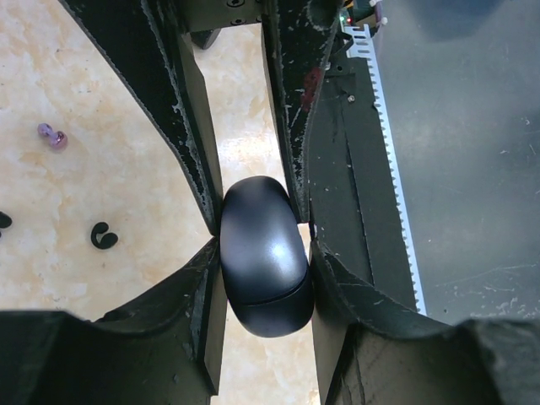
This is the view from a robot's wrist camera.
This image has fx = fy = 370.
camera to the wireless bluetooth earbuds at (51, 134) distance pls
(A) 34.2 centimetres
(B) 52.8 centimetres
A
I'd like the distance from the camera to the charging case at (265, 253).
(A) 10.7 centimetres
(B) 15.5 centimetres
A
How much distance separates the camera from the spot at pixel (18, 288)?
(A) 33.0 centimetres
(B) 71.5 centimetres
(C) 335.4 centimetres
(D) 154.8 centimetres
A
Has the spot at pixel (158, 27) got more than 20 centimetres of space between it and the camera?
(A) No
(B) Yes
A
